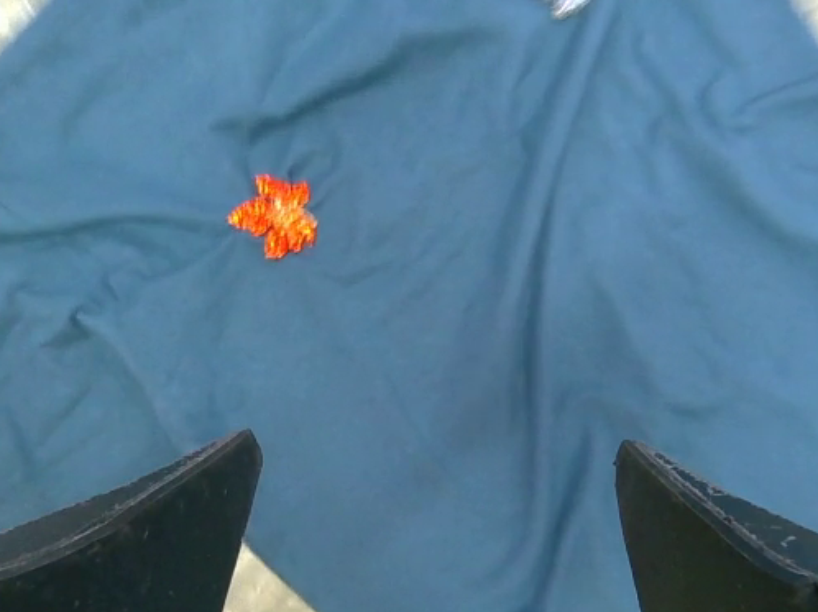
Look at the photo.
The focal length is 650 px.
Question: Relative to the copper-orange brooch, does the gripper go toward or away from it when sliding slightly left in the camera's view?
a. away from
b. toward
Answer: b

Question: Is the copper-orange brooch closer to the image's right edge than to its left edge?
a. no
b. yes
Answer: a

